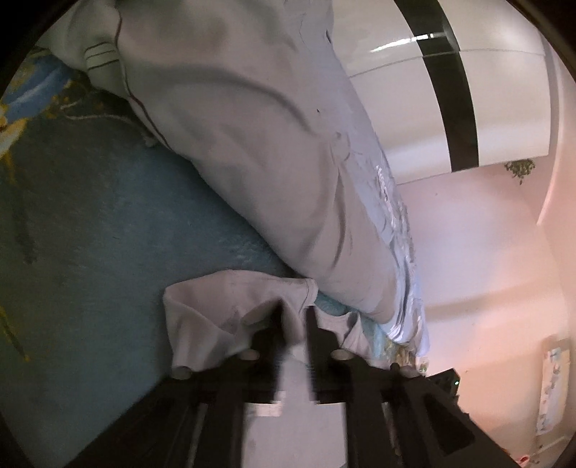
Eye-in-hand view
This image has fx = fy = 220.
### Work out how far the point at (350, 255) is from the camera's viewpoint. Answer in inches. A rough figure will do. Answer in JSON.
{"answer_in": 9}

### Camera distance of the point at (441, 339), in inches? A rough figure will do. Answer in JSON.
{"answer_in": 69}

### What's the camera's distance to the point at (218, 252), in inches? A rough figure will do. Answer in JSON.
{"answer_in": 6}

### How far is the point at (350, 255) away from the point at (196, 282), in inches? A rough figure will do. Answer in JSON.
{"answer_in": 6}

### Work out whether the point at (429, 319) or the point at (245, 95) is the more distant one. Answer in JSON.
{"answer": "point at (429, 319)"}

